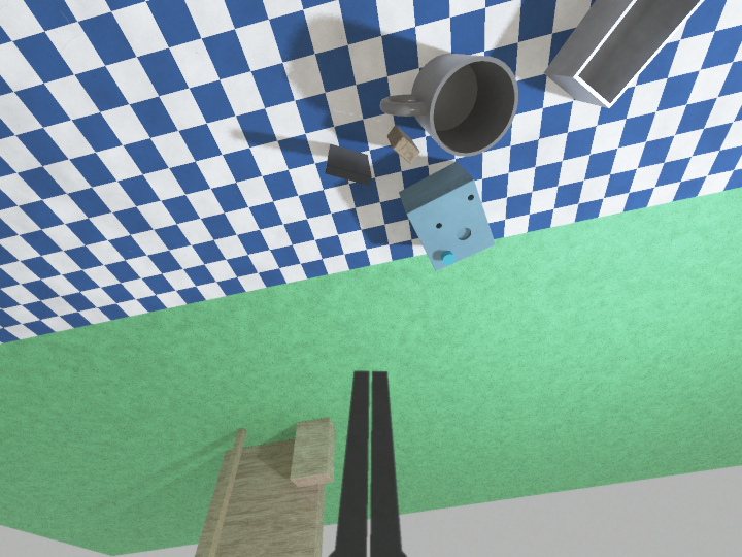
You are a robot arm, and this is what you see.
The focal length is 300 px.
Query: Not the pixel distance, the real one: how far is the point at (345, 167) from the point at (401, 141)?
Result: ~0.059 m
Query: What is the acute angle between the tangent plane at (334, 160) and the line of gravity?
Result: ~0 degrees
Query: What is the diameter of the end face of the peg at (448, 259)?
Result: ~0.015 m
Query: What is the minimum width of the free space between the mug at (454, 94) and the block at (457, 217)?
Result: ~0.035 m
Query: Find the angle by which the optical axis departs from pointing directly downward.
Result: ~38 degrees
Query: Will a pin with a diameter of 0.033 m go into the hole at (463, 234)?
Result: No
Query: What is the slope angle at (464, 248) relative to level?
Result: ~0 degrees
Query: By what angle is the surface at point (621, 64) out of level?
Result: ~90 degrees
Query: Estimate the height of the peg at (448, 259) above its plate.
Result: ~0.009 m
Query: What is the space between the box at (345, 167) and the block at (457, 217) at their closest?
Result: ~0.055 m
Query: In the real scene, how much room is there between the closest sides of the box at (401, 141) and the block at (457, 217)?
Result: ~0.044 m
